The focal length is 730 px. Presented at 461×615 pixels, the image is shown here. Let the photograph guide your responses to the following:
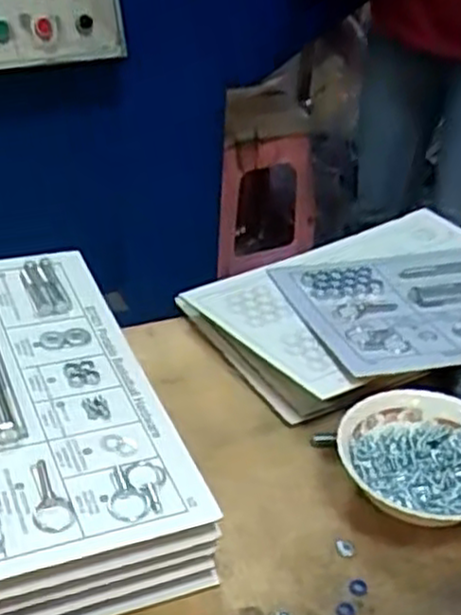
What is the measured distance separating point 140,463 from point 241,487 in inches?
4.63

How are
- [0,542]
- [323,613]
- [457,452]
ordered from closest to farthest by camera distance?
1. [0,542]
2. [323,613]
3. [457,452]

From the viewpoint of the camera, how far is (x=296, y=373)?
2.315 feet

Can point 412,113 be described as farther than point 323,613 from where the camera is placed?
Yes

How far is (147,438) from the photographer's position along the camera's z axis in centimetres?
56.0

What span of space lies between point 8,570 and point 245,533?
0.658 feet

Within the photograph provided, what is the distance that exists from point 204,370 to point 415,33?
1.004 meters

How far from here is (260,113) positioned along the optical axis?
2.111 metres

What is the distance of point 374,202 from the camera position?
71.09 inches

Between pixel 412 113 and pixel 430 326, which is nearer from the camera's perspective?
pixel 430 326

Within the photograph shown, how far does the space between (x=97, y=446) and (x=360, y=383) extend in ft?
0.844

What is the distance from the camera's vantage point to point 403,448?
639 mm

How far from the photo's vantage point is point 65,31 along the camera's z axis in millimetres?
1463

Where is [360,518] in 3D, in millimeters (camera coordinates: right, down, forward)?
(109, 176, 590)

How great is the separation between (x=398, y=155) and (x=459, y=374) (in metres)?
1.111

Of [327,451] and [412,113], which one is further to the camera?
[412,113]

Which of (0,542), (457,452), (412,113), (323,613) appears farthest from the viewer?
(412,113)

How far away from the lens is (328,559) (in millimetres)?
557

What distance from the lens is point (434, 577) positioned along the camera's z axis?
548 millimetres

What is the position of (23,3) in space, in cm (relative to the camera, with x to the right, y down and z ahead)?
(-37.8, -52.9, 146.0)

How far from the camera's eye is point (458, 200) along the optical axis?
1508mm

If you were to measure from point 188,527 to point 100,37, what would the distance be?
1193 millimetres

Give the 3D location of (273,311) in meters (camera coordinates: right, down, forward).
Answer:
(0.044, 0.009, 0.782)
